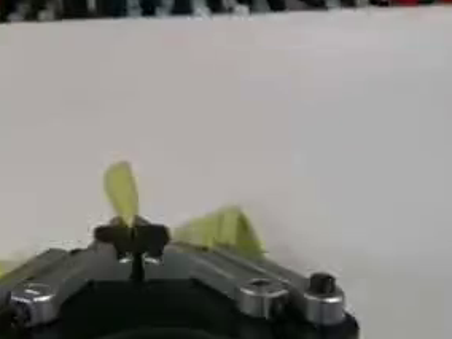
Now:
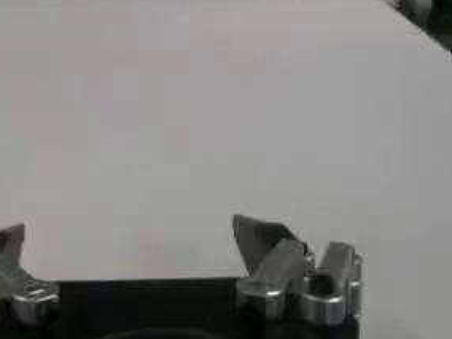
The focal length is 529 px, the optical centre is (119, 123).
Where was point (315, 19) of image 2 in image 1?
[412, 42]
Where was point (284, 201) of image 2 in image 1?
[400, 278]
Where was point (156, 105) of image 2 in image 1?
[236, 148]
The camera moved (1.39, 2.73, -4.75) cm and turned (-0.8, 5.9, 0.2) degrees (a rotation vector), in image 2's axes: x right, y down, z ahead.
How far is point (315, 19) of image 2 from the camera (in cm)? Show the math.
In image 1: (412, 42)
Lens distortion: small
Corrected for the turn = (412, 42) rotated by (0.8, -5.9, -0.2) degrees = (345, 38)
Parallax in x = 345 - 315 = 30 px
Pixels from centre = 345 - 119 = 226 px
Depth = (focal length × move right - pixels from centre × move ahead) / parallax = (529 × 1.39 - 226 × (-4.75)) / 30 = (735.31 - (-1073.5)) / 30 = 1808.81 / 30 = 60.3 cm
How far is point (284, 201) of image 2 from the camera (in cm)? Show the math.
In image 1: (400, 278)
Lens distortion: small
Corrected for the turn = (400, 278) rotated by (0.8, -5.9, -0.2) degrees = (333, 262)
Parallax in y = 262 - 201 = 61 px
Pixels from centre = 262 - 123 = 139 px
Depth = (focal length × move down - pixels from centre × move ahead) / parallax = (529 × 2.73 - 139 × (-4.75)) / 61 = (1444.17 - (-660.25)) / 61 = 2104.42 / 61 = 34.5 cm
